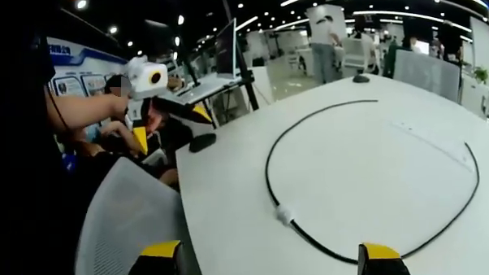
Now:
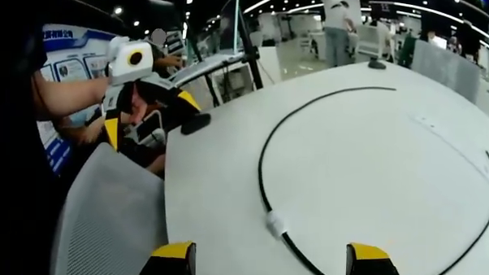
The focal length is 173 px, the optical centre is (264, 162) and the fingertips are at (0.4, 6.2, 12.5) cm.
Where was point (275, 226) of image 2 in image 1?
[285, 216]
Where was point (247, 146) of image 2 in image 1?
[252, 160]
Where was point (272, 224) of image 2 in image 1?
[282, 214]
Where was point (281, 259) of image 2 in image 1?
[291, 242]
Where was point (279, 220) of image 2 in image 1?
[287, 211]
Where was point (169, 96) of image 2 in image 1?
[184, 110]
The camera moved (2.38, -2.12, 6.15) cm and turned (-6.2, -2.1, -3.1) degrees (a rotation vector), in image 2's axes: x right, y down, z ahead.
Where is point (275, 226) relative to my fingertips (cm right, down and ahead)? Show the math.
Match in image 1: (285, 216)
Lens distortion: small
With the camera's turn undone = (285, 216) rotated by (6.2, 2.1, 3.1) degrees = (288, 197)
Parallax in y = 197 - 226 = -29 px
Pixels from centre = 197 - 162 = 35 px
Depth = (focal length · move down - pixels from centre · move ahead) / parallax = (173 · (-2.12) - 35 · 6.15) / (-29) = (-366.76 - 215.25) / (-29) = -582.01 / (-29) = 20.1 cm
Right of the camera ≈ 1.4 cm
Down from the camera ≈ 7.9 cm
From the fingertips = (right, down, depth) - fingertips = (1.4, 7.9, 20.1) - (0.4, 6.2, 12.5) = (1.0, 1.7, 7.6) cm
Is that point where the fingertips would close? no
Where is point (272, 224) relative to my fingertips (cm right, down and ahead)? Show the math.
Match in image 1: (282, 214)
Lens distortion: small
With the camera's turn undone = (282, 214) rotated by (6.2, 2.1, 3.1) degrees = (286, 195)
Parallax in y = 195 - 224 = -29 px
Pixels from centre = 195 - 162 = 33 px
Depth = (focal length · move down - pixels from centre · move ahead) / parallax = (173 · (-2.12) - 33 · 6.15) / (-29) = (-366.76 - 202.95) / (-29) = -569.71 / (-29) = 19.6 cm
Right of the camera ≈ 1.0 cm
Down from the camera ≈ 7.4 cm
From the fingertips = (right, down, depth) - fingertips = (1.0, 7.4, 19.6) - (0.4, 6.2, 12.5) = (0.6, 1.2, 7.1) cm
Is that point where the fingertips would close? no
